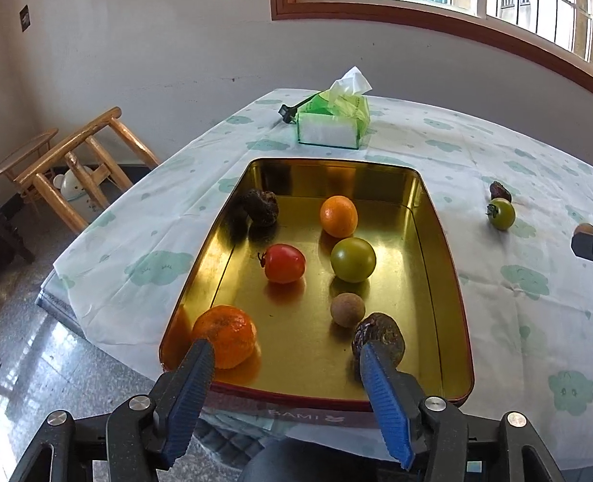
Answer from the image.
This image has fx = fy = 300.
**From the camera, how far is the tin at pixel 440,249? Use mm. Leave out the unit.**
210

**From the camera, how far is the surface at 324,454? Use mm. Leave out the unit.**
192

**From the camera, how far is the surface at 466,82? Use mm. Leave out the unit.**
813

**From the camera, how far is the surface at 243,65? Use mm. Leave out the unit.**
1039

**From the camera, how far is the surface at 506,247? Use mm. Leave out the unit.**
268

**From the camera, how far is the surface at 141,56? Use mm. Leave out the unit.**
1092

**The surface at 414,433 or the surface at 372,428: which one is nearer the camera?**
surface at 414,433

